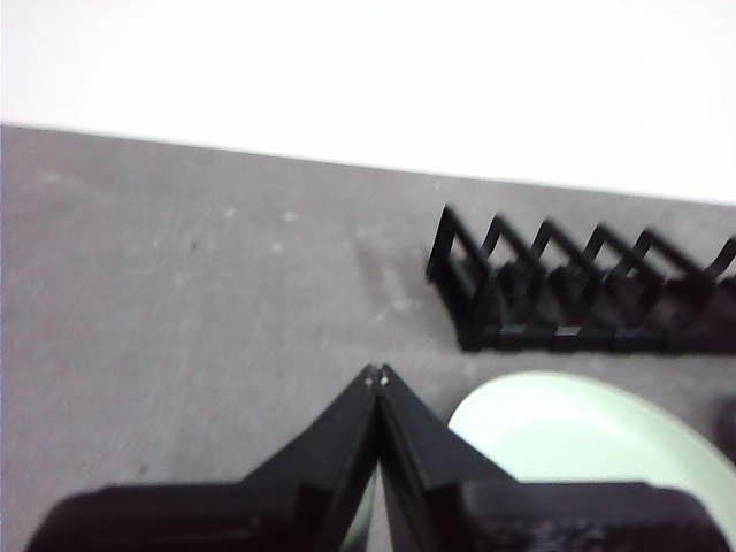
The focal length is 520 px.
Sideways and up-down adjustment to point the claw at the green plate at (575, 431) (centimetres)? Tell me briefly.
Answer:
Shift it 13.5cm right and 15.2cm down.
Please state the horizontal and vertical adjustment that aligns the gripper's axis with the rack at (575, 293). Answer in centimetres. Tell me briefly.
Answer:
You'd move 17.4cm right and 10.3cm down.
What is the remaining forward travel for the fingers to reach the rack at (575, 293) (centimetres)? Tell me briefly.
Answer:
Close to 31.0cm.
